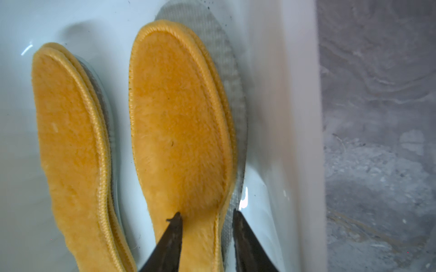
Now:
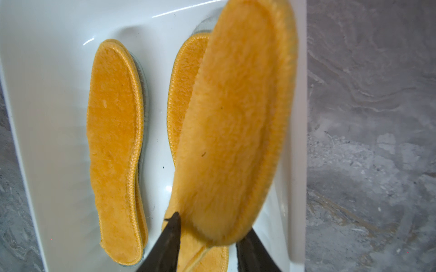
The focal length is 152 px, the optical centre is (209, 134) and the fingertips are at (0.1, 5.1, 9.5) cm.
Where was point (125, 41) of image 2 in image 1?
[73, 44]
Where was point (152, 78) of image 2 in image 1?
[114, 88]
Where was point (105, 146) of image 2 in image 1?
[65, 179]
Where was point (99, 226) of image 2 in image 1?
[77, 267]
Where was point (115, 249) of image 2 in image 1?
out of view
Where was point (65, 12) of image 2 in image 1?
out of view
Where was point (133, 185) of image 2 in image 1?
[107, 221]
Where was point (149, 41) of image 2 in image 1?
[104, 39]
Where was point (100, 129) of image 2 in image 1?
[55, 158]
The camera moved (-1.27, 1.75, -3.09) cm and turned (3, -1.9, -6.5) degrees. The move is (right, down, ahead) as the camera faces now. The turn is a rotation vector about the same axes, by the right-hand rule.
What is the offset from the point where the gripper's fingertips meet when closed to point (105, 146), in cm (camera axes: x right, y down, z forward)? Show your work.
Same point in image 1: (65, 179)
Lens distortion: small
Without the rotation = (65, 179) rotated by (-3, 1.9, 6.5) degrees = (68, 170)
Disparity in x = 68 - 105 = -37 px
Pixels from centre = 68 - 209 = -141 px
Depth = (focal length × move right - pixels from centre × move ahead) / disparity = (152 × (-1.27) - (-141) × (-3.09)) / (-37) = (-193.04 - 435.69) / (-37) = -628.73 / (-37) = 17.0 cm
Right of the camera = (x - centre x) × depth / focal length = (105 - 209) × 17.0 / 152 = -11.6 cm
Down from the camera = (y - centre y) × depth / focal length = (146 - 134) × 17.0 / 152 = 1.3 cm
Offset = (right, down, depth) - fingertips = (-11.6, 1.3, 17.0) - (0.1, 5.1, 9.5) = (-11.7, -3.8, 7.5) cm
Between the fingers? no
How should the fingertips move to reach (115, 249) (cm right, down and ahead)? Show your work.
Same point in image 1: out of view, so can't triangulate
Estimated depth ≈ 19.3 cm
Right of the camera ≈ -11.9 cm
Down from the camera ≈ 13.7 cm
Offset = (right, down, depth) - fingertips = (-11.9, 13.7, 19.3) - (0.1, 5.1, 9.5) = (-12.0, 8.6, 9.8) cm
Between the fingers? no
